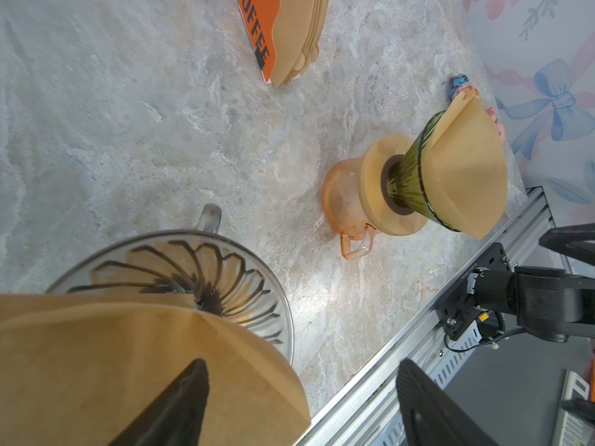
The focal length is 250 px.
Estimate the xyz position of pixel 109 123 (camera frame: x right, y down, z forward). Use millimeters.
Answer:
(-186, -92, 255)

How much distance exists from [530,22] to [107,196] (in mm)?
732

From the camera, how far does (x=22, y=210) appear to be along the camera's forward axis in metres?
0.23

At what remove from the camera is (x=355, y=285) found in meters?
0.35

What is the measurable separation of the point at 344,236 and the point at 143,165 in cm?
23.5

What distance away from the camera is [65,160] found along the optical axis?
24.0cm

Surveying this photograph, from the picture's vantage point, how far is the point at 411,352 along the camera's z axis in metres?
0.38

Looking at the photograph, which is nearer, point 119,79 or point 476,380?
point 119,79

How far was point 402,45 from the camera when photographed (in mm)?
415

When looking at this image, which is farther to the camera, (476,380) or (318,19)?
(476,380)

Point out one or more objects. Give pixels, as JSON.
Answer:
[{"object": "brown paper coffee filter", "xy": [108, 348]}]

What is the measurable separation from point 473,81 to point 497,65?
0.365 feet

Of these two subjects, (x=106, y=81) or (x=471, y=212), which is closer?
(x=471, y=212)

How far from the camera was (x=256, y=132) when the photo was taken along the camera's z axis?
1.017 ft

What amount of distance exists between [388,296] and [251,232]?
0.22 meters

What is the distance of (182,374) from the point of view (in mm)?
82

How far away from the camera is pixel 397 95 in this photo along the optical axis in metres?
0.40

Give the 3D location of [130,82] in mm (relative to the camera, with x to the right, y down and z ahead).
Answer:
(-171, -134, 265)
